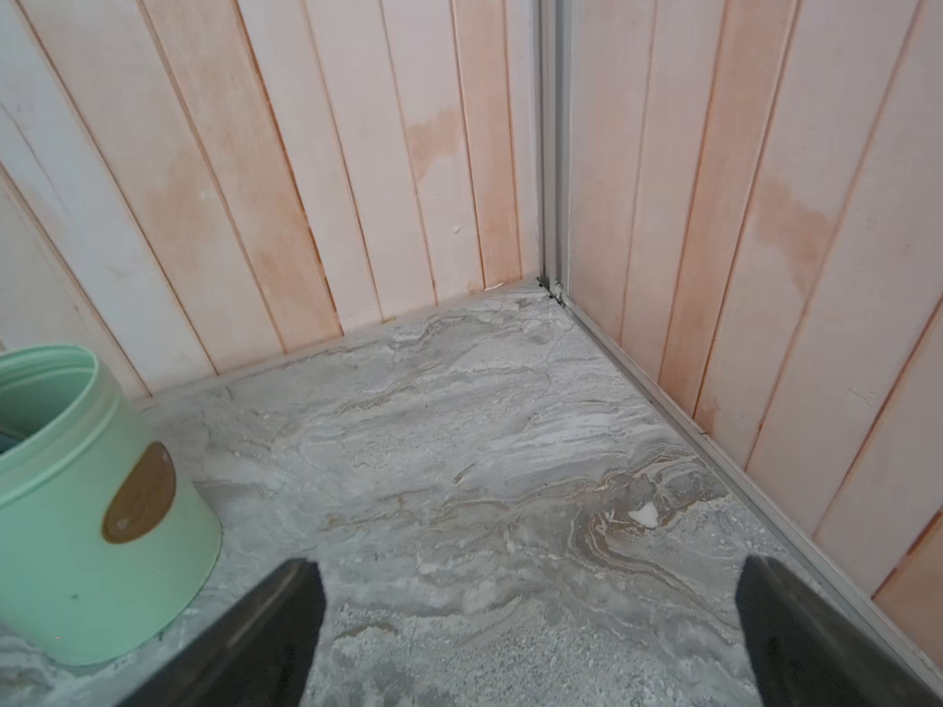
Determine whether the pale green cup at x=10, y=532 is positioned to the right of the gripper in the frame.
Nope
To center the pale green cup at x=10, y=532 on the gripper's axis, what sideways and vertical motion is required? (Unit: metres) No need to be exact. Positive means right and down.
(-0.26, 0.10)
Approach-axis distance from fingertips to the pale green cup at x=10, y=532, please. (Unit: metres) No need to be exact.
0.09
